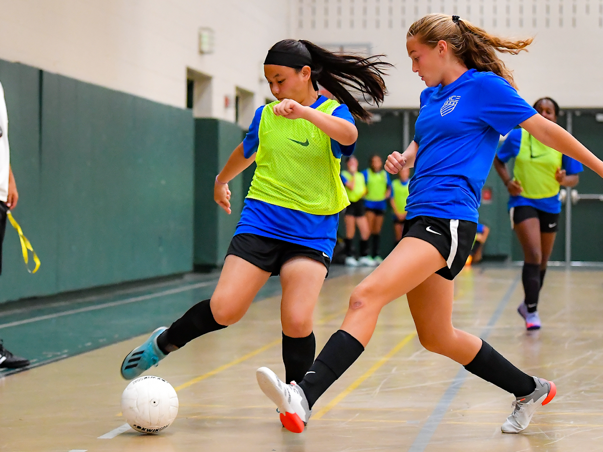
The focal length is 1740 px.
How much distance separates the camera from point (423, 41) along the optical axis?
23.6 feet

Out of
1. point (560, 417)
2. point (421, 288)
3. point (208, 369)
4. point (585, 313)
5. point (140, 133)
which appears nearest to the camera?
point (421, 288)

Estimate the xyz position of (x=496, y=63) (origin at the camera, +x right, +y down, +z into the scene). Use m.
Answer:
(0.82, -0.69, 7.35)

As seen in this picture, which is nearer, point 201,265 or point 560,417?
point 560,417

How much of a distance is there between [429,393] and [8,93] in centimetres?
785

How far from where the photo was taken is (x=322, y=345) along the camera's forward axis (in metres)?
13.2

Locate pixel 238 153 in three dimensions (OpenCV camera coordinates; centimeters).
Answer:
(-30, -34, 827)

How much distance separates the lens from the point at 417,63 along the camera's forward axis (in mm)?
7363

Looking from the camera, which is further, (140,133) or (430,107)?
(140,133)

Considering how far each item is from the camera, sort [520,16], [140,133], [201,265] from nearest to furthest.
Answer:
[140,133] < [201,265] < [520,16]

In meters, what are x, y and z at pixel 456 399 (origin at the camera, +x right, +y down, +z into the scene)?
(0.83, 0.93, 9.37)

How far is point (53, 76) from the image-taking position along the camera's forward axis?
58.6 ft

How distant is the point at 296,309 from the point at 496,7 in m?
29.0

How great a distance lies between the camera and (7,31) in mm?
16885

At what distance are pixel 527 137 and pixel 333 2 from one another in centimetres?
2151

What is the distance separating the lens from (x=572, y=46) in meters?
35.5

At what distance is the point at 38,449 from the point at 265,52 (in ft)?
89.9

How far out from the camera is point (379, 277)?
257 inches

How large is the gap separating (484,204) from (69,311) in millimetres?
19029

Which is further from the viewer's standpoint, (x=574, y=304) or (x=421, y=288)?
(x=574, y=304)

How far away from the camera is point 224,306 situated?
24.7 feet

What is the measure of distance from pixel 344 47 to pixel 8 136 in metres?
20.5

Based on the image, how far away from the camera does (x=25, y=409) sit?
342 inches
